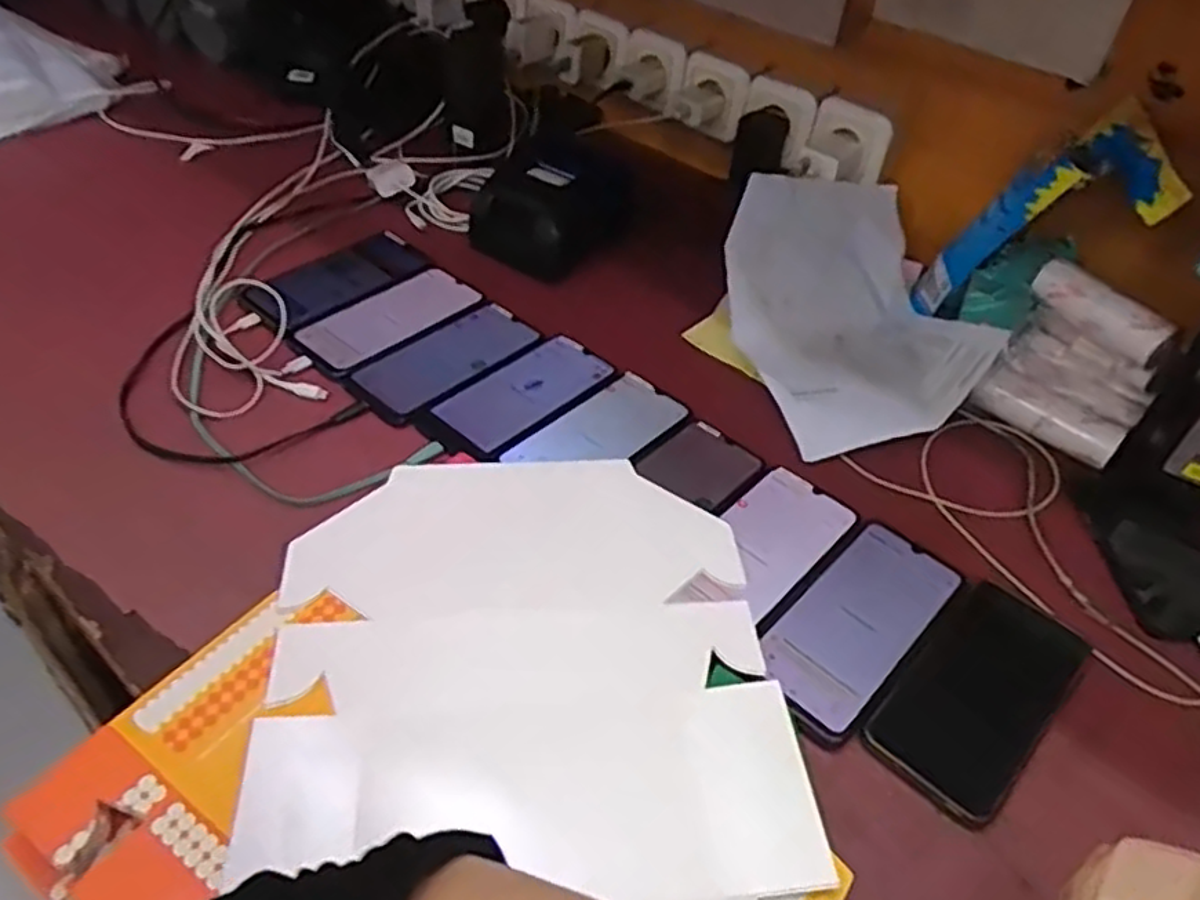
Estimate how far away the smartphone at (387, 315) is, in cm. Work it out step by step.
Edges: (310, 358), (468, 285)
Physical size across the line of sight ≈ 15.7 cm
Apparent size = √((468 − 310)² + (358 − 285)²) = 174 px
Focal length ≈ 830 px
Depth = focal length × physical size / apparent size = 830 × 15.7 / 174 = 74.9 cm
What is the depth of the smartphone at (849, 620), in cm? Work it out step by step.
Edges: (927, 553), (800, 719)
Physical size across the line of sight ≈ 13.5 cm
Apparent size = √((927 − 800)² + (719 − 553)²) = 209 px
Depth = focal length × physical size / apparent size = 830 × 13.5 / 209 = 53.6 cm
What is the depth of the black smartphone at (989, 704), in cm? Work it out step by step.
Edges: (1033, 607), (919, 790)
Physical size across the line of sight ≈ 13.2 cm
Apparent size = √((1033 − 919)² + (790 − 607)²) = 216 px
Depth = focal length × physical size / apparent size = 830 × 13.2 / 216 = 50.7 cm
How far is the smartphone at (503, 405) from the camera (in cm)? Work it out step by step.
Edges: (443, 446), (595, 355)
Physical size across the line of sight ≈ 14.5 cm
Apparent size = √((595 − 443)² + (446 − 355)²) = 177 px
Depth = focal length × physical size / apparent size = 830 × 14.5 / 177 = 68.0 cm
